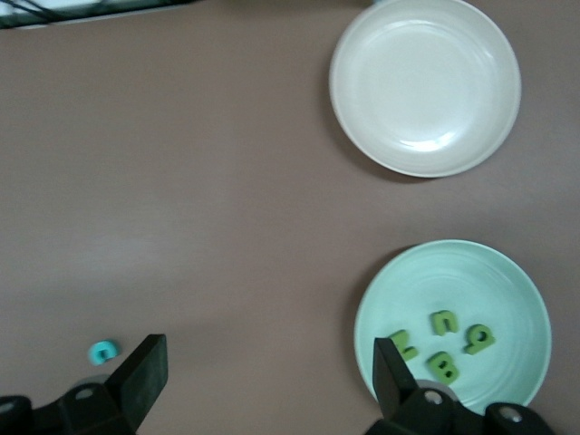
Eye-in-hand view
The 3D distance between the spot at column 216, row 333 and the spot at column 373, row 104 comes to 304 mm.
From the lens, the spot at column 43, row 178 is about 387 mm away.
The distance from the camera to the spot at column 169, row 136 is 390 mm.
